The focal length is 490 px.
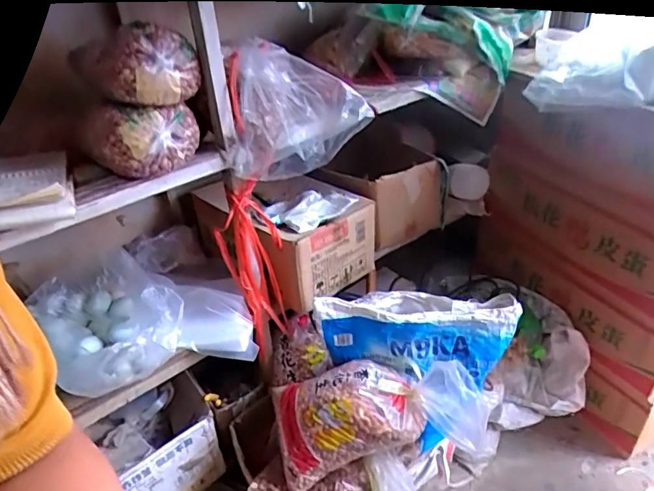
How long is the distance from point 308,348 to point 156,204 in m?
0.505

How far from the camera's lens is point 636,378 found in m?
1.137

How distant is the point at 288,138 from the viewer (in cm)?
88.1

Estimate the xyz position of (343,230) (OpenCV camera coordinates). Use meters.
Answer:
(0.034, -0.032, 1.033)

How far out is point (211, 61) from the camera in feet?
2.498

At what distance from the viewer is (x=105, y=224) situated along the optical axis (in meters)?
1.145

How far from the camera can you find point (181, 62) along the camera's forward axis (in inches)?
28.95

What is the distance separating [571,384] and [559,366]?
4.8cm

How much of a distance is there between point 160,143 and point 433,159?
0.663 metres

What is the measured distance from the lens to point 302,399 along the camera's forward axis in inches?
38.27

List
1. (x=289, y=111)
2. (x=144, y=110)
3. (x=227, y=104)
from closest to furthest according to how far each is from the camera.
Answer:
(x=144, y=110) < (x=227, y=104) < (x=289, y=111)

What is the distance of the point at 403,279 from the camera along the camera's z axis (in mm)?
1426

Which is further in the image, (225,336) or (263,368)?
(263,368)

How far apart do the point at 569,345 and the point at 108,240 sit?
1.138 metres

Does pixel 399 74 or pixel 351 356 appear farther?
pixel 399 74

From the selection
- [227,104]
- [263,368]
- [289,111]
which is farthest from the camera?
[263,368]

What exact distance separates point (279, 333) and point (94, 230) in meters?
0.486

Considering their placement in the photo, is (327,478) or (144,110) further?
(327,478)

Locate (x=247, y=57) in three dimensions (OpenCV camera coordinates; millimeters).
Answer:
(-132, -312, 816)

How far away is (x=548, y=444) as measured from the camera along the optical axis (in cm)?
133.9

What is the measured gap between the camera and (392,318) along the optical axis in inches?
38.86

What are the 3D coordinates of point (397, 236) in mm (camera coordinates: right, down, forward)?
(181, -22, 1258)

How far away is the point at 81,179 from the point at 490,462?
115.5 centimetres
